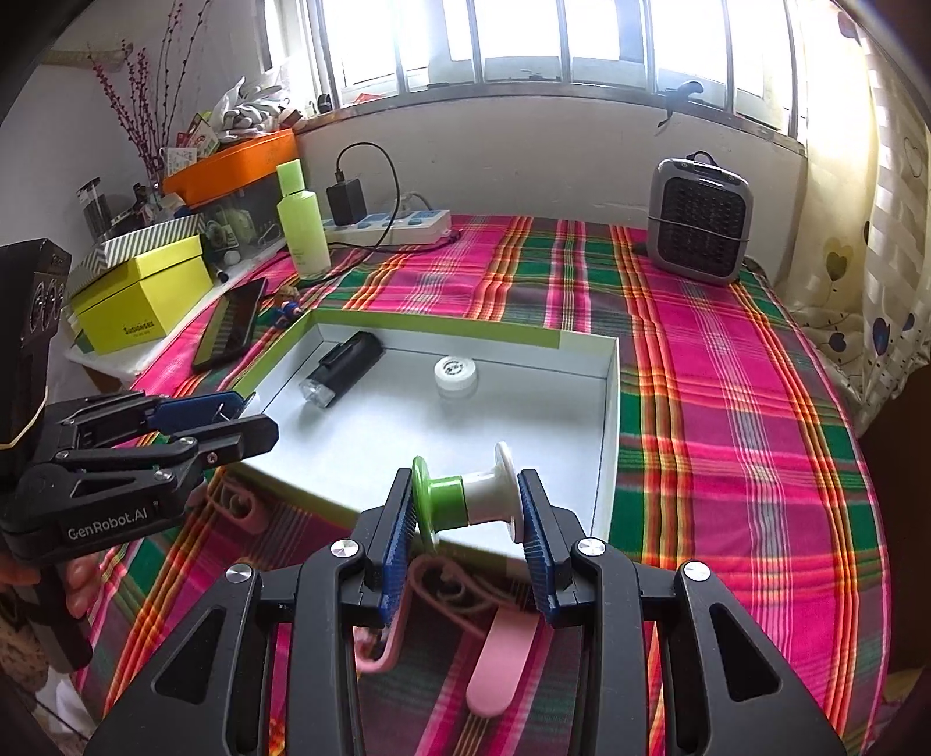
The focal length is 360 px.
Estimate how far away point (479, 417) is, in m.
0.220
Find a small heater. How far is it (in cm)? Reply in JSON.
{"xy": [699, 203], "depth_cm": 26.7}
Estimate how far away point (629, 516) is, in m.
0.162
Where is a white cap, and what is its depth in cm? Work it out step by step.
Location: (457, 374)
Endpoints: (434, 377), (478, 377)
Apparent size = 478 - 434 = 44 px
Actual size ≈ 2.7 cm
Depth = focal length * actual size / apparent size = 360 * 2.7 / 44 = 22.1 cm
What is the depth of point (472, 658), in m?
0.124
